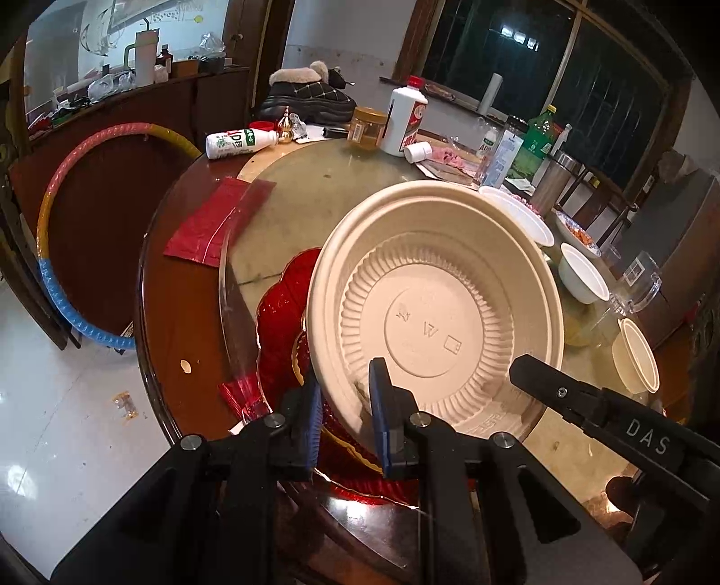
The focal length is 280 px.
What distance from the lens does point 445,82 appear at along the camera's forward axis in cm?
129.2

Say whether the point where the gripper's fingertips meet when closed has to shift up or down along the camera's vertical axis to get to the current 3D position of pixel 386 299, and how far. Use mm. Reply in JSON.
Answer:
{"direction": "up", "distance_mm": 32}

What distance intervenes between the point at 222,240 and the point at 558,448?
0.454 metres

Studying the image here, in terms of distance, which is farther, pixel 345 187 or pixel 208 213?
pixel 345 187

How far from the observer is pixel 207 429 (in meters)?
0.175

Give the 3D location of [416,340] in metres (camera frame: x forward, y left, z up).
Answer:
(0.154, -0.040, -0.026)

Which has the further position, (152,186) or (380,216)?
(152,186)

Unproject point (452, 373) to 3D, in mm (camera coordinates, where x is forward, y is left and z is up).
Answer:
(150, -62, -46)

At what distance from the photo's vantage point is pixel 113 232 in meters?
0.767

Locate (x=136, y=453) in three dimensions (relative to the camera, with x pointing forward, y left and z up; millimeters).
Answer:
(621, 718, -541)

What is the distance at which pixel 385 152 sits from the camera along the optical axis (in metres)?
0.538

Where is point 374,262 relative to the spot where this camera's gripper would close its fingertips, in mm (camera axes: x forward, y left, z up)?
(21, -15, 53)

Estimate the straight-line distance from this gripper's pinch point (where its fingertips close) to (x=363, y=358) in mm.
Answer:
13

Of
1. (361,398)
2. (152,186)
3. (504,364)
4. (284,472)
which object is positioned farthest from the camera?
(152,186)

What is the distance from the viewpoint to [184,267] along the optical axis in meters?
0.263

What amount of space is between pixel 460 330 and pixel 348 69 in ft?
6.140

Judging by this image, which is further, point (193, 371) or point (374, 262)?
point (193, 371)

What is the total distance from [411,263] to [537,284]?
81 mm

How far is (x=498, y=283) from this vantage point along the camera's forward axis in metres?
0.160

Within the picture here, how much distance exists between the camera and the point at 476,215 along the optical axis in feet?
0.465

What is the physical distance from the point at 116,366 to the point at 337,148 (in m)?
1.094

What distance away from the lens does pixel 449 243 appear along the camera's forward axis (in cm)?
16.1

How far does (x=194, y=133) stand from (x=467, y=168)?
47.00 inches

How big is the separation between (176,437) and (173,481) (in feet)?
0.495

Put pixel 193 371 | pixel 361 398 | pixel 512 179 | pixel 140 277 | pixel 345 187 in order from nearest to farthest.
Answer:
pixel 361 398
pixel 193 371
pixel 140 277
pixel 345 187
pixel 512 179

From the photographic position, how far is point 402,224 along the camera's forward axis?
14.7 centimetres

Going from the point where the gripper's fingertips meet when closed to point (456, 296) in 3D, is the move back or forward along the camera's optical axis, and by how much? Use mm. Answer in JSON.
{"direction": "forward", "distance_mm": 35}
